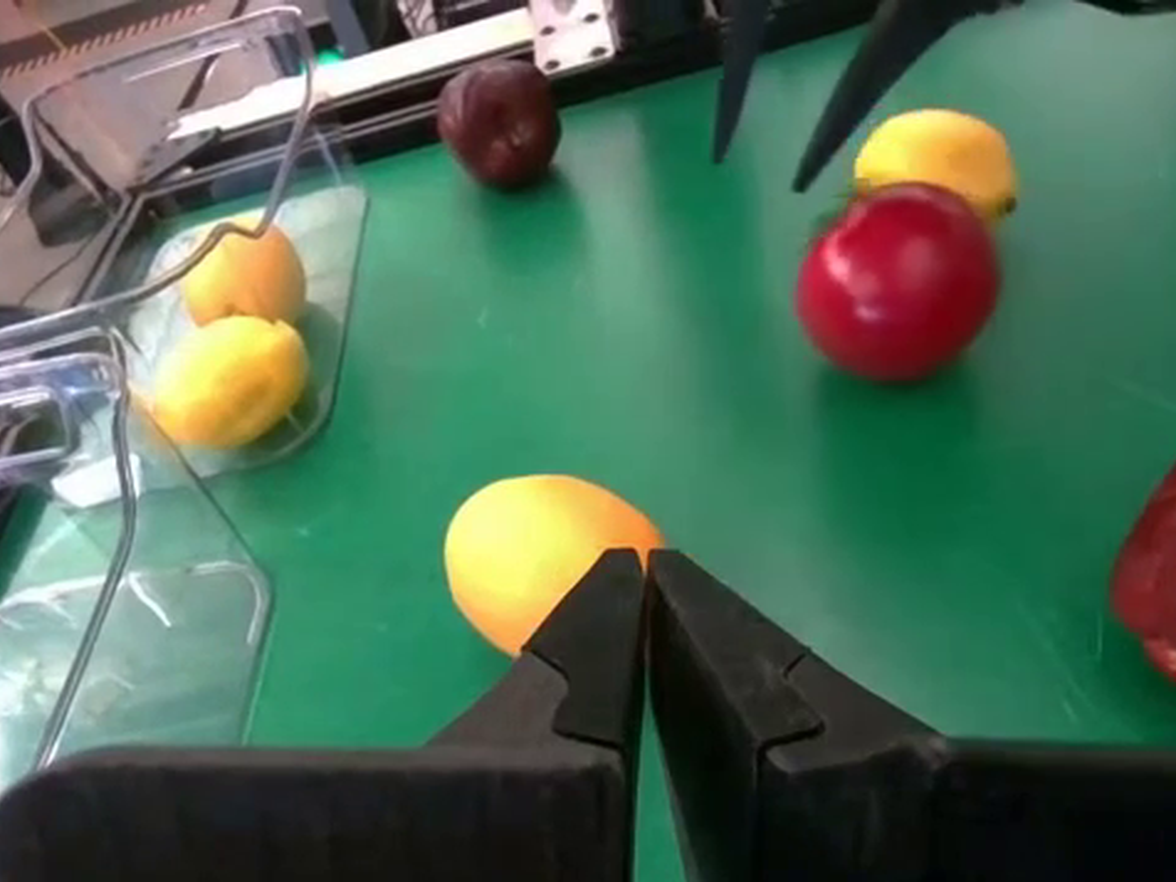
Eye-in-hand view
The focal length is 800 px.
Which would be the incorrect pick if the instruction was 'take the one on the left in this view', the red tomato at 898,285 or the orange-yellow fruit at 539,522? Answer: the red tomato
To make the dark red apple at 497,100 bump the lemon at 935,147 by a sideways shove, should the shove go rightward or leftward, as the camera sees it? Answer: rightward
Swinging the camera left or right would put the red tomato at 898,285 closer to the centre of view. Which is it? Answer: right
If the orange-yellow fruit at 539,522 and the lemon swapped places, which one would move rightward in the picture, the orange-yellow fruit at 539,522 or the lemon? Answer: the orange-yellow fruit
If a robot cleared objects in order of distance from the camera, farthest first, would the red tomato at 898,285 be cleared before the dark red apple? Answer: no
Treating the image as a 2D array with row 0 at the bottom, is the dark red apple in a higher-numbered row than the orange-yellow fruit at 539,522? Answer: yes
